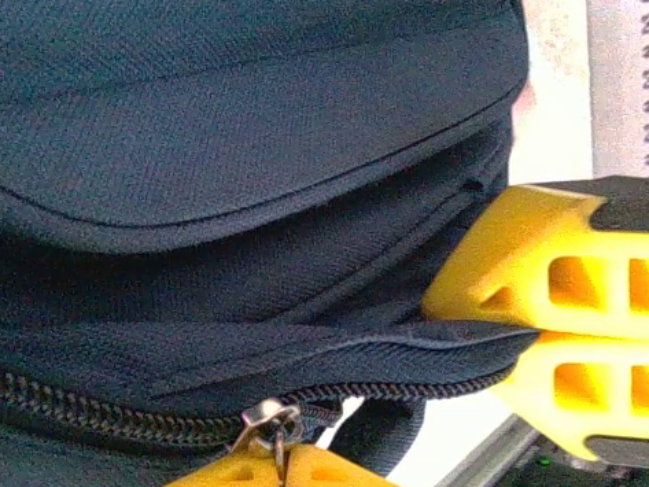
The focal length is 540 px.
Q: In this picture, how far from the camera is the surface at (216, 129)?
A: It's about 10.4 centimetres away.
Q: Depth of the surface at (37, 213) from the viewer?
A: Estimated at 8.1 centimetres.
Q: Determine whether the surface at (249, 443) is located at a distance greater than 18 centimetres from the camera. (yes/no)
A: no
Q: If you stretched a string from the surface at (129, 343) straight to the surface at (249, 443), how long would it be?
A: Looks like 2.5 centimetres.
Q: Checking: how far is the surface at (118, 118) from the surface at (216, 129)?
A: Straight line: 1.9 centimetres.
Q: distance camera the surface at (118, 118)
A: Roughly 9.2 centimetres from the viewpoint.
